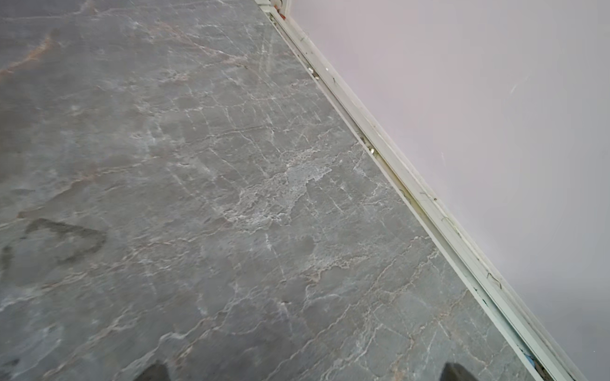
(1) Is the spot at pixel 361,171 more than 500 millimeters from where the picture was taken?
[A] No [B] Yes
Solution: A
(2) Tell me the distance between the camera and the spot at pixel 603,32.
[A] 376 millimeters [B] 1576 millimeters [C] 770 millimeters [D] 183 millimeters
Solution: D
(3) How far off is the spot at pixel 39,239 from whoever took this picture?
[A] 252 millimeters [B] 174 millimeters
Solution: B
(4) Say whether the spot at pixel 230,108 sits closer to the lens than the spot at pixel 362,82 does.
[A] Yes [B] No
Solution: A
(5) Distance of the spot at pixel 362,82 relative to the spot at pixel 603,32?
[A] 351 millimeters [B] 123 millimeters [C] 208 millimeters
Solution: C
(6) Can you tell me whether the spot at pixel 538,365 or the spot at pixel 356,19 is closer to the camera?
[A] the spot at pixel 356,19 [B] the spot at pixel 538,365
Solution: B
